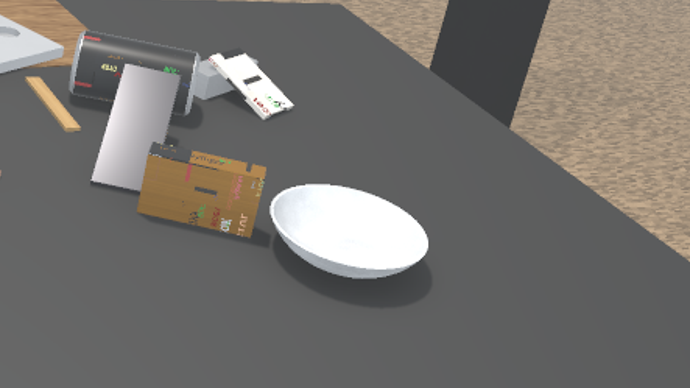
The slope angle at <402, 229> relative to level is 50°.
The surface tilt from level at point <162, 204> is 90°.
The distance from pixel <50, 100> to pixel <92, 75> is 4.8 centimeters.
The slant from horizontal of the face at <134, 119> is 29°.
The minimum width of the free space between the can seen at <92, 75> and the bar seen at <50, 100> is 1.6 centimeters.
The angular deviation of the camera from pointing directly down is 64°.
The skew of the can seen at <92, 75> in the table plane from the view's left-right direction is 4°.
